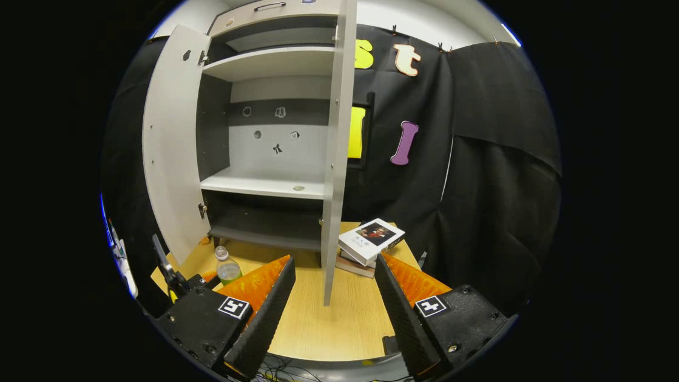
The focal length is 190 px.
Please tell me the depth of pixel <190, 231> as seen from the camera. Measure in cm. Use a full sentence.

Seen from the camera, pixel <190, 231> lies at a depth of 42.0 cm.

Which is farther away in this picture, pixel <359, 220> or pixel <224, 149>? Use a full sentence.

Between pixel <359, 220> and pixel <224, 149>, the one lying at greater depth is pixel <359, 220>.

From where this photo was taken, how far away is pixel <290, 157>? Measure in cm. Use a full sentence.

The distance between the lens and pixel <290, 157> is 64.9 cm.

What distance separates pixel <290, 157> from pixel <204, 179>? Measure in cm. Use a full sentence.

The real-world distance between pixel <290, 157> and pixel <204, 179> is approximately 33.5 cm.

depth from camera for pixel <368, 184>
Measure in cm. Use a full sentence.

Measured from the camera, pixel <368, 184> is 101.7 cm away.

